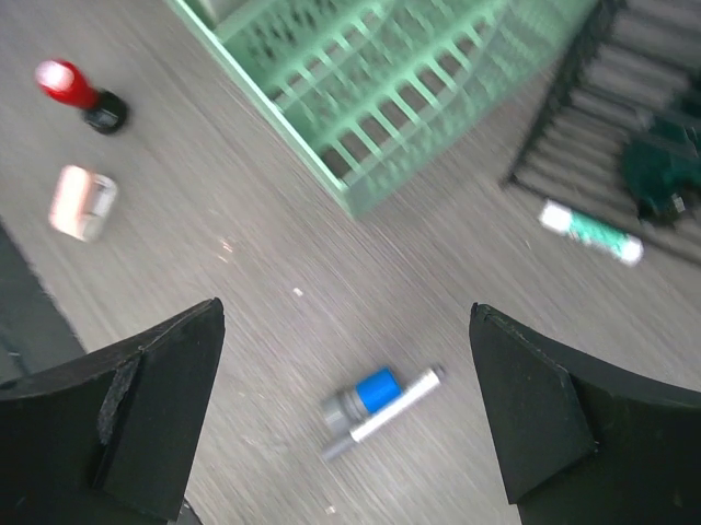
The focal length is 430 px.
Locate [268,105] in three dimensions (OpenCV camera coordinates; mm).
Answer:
(-62, -117, 319)

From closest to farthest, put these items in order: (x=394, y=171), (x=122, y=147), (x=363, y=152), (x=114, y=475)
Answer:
(x=114, y=475)
(x=394, y=171)
(x=363, y=152)
(x=122, y=147)

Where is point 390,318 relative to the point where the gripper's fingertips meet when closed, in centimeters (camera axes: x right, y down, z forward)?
(3.6, 3.1, 22.4)

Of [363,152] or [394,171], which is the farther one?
[363,152]

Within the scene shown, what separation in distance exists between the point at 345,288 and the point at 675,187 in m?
0.260

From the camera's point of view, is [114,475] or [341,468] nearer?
[114,475]

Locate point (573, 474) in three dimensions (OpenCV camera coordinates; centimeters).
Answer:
(4.1, 4.0, 7.9)

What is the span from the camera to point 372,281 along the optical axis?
380 mm

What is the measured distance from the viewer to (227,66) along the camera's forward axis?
378mm

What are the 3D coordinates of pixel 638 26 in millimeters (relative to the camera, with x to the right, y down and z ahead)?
(256, -211, 381)

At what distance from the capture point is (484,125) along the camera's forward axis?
38.9cm

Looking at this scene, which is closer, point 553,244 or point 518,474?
point 518,474

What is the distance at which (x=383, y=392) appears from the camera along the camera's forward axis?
339mm

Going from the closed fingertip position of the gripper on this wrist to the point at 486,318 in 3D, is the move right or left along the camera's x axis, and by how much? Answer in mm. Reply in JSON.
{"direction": "right", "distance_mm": 44}

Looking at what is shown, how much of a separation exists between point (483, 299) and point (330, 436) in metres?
0.176

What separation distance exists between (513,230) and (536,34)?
152 mm

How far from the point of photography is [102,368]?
8.5 cm

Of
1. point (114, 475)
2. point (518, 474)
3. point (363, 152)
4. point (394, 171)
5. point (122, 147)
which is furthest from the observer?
point (122, 147)

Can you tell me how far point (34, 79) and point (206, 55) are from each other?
19.1 centimetres

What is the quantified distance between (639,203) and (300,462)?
1.141 ft

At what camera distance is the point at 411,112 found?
1.300ft

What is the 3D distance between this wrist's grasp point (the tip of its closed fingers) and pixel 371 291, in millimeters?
230

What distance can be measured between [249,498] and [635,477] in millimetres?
369

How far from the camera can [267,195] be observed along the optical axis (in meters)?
0.402

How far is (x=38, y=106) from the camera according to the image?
44.5 centimetres

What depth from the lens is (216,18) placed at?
345 mm

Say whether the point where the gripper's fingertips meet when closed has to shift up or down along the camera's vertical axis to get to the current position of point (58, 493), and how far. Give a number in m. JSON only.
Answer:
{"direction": "down", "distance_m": 0.020}
